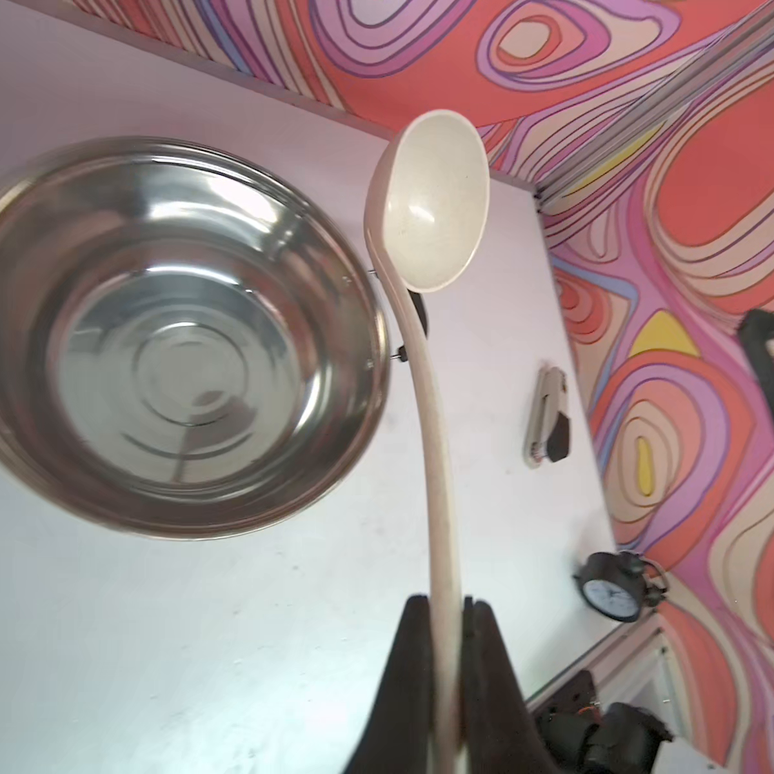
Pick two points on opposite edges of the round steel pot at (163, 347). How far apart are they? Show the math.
True size ≈ 24.6 cm
Opposite edges: (99, 521), (227, 155)
Size in pixels = sqrt((227 - 99)^2 + (521 - 155)^2) = 388 px
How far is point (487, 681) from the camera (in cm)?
7.0
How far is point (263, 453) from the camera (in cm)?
40.7
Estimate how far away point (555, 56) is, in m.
0.586
